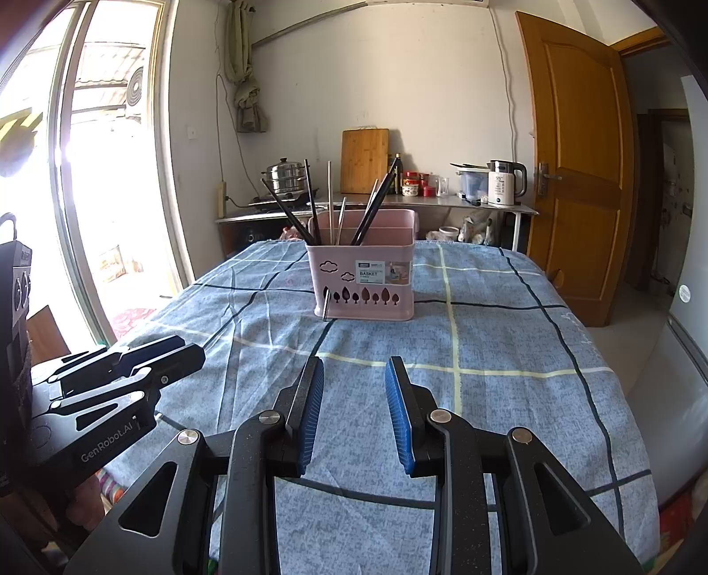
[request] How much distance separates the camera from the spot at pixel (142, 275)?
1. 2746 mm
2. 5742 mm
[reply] 1.
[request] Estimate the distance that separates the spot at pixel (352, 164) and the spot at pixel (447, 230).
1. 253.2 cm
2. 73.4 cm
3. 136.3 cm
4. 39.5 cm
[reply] 2.
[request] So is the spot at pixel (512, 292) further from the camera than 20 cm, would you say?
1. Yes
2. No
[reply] 1.
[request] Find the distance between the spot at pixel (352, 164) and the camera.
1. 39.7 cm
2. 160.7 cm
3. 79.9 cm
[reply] 2.
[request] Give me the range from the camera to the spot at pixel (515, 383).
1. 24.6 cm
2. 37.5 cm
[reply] 1.
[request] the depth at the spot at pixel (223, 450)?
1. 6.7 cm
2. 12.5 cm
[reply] 1.
